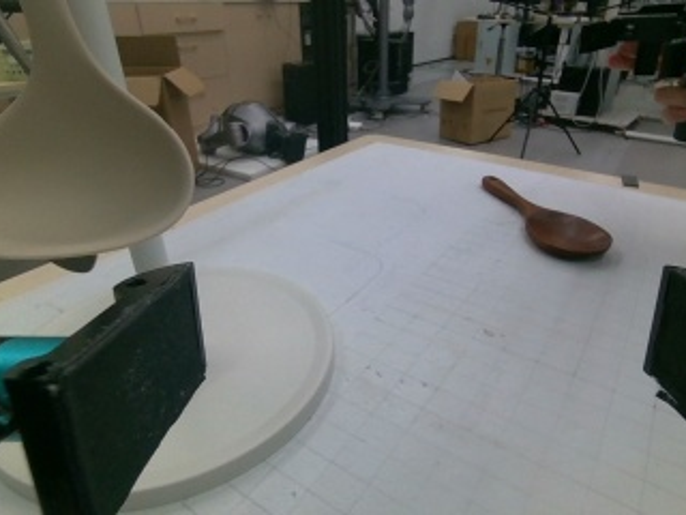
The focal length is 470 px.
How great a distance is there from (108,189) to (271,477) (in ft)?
0.522

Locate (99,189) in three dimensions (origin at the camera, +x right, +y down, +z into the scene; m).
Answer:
(-0.097, -0.027, 0.194)

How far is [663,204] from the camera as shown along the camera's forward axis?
531 millimetres

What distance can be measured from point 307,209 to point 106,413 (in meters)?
0.483

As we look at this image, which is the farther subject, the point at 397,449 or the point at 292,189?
the point at 292,189

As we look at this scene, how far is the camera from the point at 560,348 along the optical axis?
317 mm

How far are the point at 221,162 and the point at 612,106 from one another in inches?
119.87

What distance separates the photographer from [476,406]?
276 millimetres

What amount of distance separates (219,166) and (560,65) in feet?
8.450

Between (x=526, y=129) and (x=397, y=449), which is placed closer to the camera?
(x=397, y=449)

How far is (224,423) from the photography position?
259 millimetres

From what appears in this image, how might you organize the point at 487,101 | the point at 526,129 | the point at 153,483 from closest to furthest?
the point at 153,483, the point at 487,101, the point at 526,129

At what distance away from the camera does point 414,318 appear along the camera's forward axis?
0.353 meters

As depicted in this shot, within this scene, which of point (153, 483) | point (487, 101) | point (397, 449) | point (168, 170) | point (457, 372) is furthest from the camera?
point (487, 101)

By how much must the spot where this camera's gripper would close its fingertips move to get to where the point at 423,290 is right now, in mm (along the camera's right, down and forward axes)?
(50, 21, 274)

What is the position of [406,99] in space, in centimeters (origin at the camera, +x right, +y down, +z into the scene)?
(54.4, -134.2, 392.9)

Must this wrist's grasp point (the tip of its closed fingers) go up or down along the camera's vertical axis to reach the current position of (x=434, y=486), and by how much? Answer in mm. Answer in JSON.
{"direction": "down", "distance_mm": 108}

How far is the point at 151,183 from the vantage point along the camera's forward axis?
195 mm

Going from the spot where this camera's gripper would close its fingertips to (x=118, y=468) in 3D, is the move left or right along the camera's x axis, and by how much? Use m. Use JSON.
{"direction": "left", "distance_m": 0.049}

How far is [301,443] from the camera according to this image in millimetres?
259

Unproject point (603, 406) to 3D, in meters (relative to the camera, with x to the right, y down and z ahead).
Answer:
(0.158, 0.091, 0.270)

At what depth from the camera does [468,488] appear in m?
0.230

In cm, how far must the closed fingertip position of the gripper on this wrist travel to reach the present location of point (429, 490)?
16.3

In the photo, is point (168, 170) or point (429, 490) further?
point (429, 490)

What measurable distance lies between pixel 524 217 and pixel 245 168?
2.141m

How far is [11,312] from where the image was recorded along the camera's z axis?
1.244 feet

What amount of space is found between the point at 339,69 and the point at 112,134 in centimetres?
141.2
